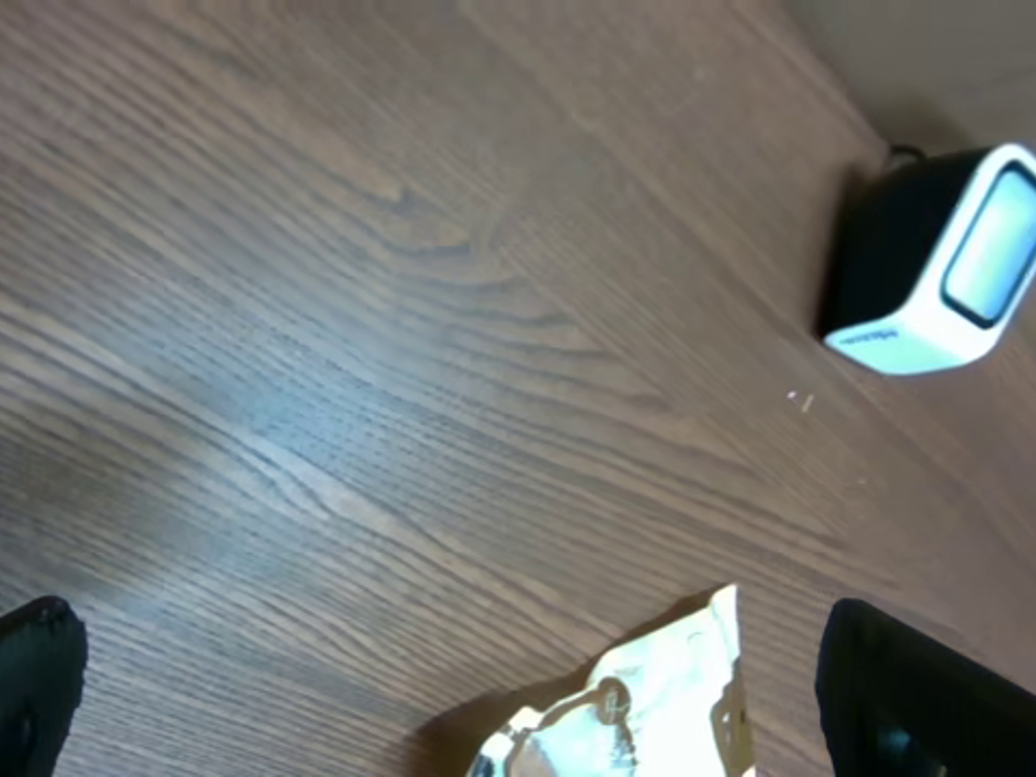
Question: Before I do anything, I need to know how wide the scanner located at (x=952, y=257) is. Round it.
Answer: 0.11 m

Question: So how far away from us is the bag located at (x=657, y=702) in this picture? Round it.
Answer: 0.35 m

